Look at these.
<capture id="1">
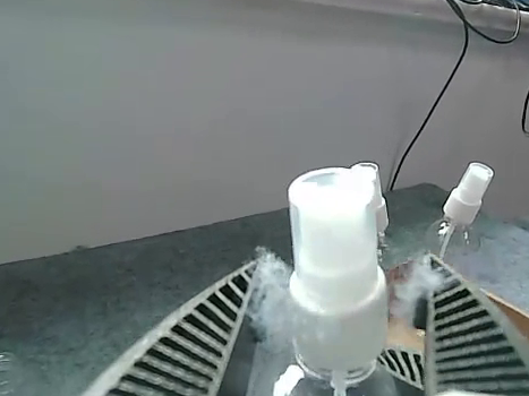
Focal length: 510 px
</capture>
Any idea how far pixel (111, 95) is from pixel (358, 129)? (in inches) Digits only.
12.7
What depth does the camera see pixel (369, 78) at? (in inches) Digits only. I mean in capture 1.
24.8
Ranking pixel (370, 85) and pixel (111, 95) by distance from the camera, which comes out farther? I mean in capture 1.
pixel (370, 85)
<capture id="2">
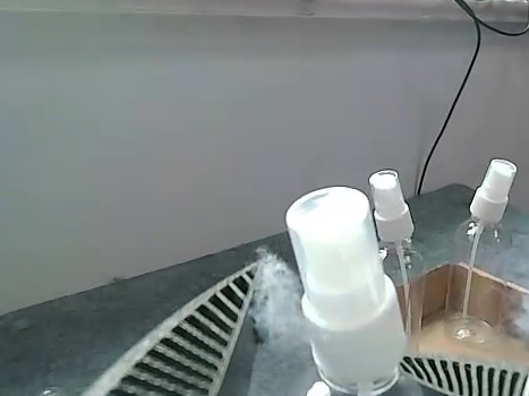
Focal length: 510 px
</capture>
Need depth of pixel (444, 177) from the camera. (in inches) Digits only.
29.8
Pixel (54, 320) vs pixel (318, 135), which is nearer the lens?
pixel (54, 320)
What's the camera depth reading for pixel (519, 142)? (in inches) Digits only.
33.4
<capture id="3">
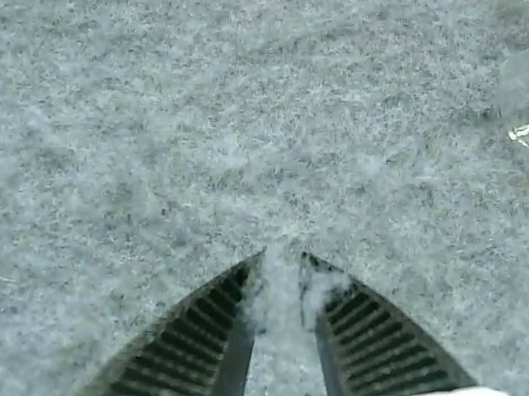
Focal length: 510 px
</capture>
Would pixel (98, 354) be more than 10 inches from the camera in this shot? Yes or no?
no
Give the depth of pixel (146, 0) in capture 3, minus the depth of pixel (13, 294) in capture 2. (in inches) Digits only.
-10.0
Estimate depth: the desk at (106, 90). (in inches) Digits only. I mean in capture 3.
7.3
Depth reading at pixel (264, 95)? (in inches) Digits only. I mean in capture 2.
21.0
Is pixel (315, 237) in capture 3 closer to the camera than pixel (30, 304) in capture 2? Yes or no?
yes
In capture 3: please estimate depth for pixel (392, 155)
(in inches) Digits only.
7.1
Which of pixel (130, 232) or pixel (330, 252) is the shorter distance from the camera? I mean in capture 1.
pixel (330, 252)
